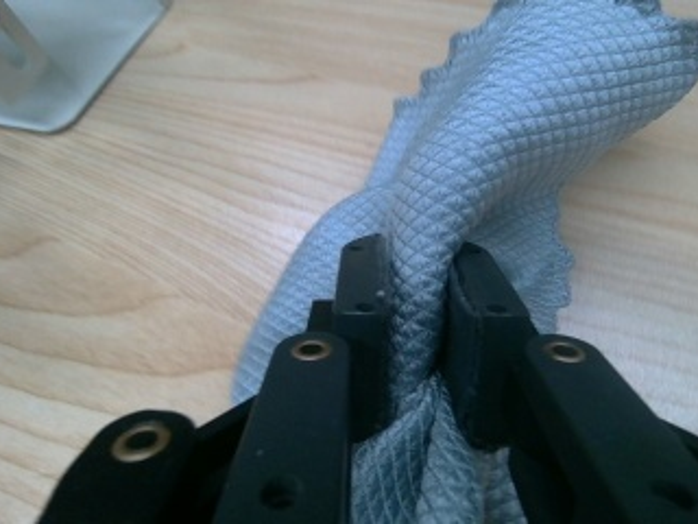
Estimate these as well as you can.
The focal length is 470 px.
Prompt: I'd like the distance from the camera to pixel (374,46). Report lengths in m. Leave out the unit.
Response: 0.184

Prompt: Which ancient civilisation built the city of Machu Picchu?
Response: The Inca

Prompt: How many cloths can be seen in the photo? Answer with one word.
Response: One

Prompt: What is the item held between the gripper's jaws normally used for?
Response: Wiping and cleaning surfaces

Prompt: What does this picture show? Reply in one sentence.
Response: A black robotic gripper is pinching a blue-grey textured cloth above a light wood-grain surface, with part of a pale grey object in the top left corner.

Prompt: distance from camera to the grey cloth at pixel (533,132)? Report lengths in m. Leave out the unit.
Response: 0.092

